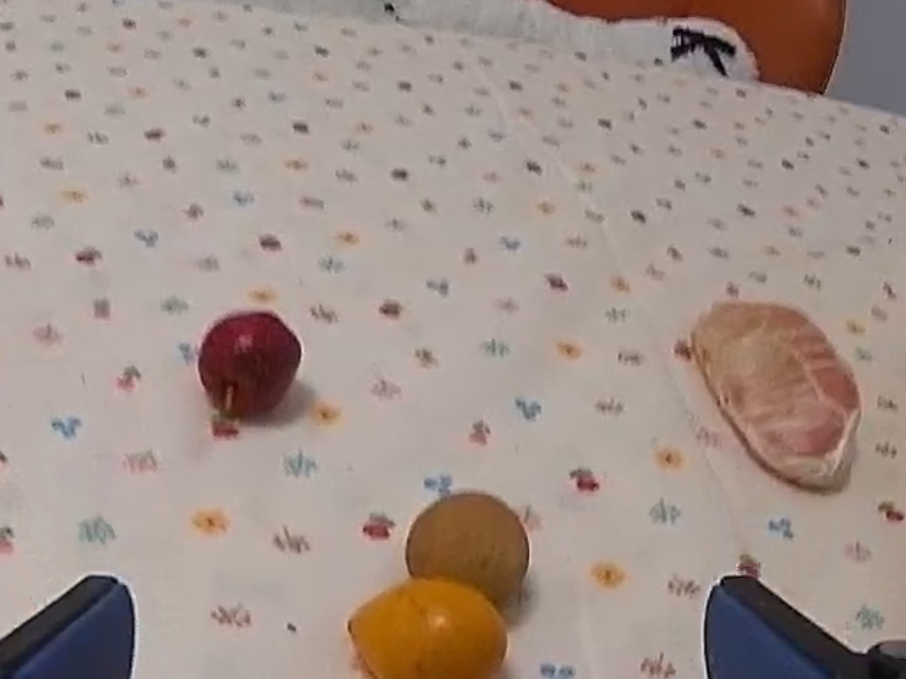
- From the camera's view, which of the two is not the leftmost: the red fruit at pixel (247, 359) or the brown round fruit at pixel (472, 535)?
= the brown round fruit
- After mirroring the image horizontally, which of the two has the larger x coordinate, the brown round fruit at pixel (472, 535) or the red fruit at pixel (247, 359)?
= the red fruit
